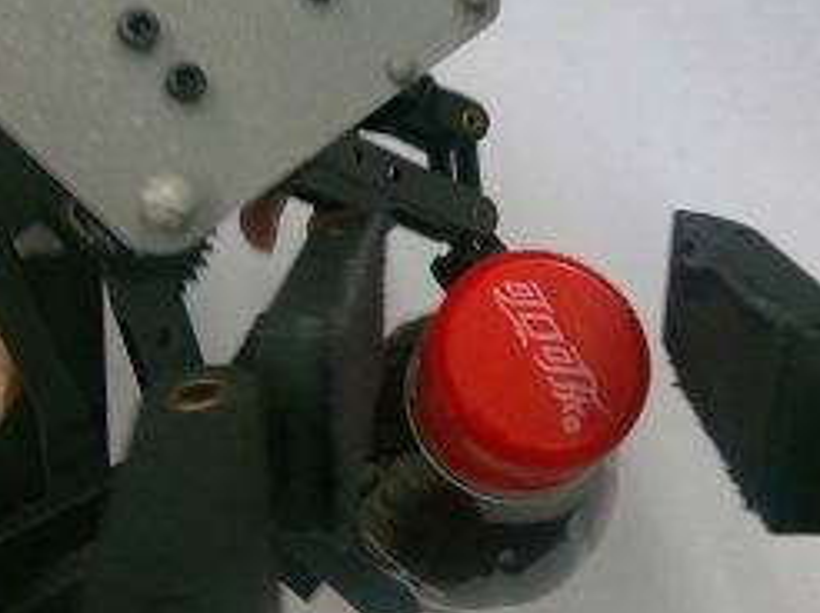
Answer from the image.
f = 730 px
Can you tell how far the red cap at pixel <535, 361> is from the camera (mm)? 98
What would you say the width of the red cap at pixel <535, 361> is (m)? 0.031
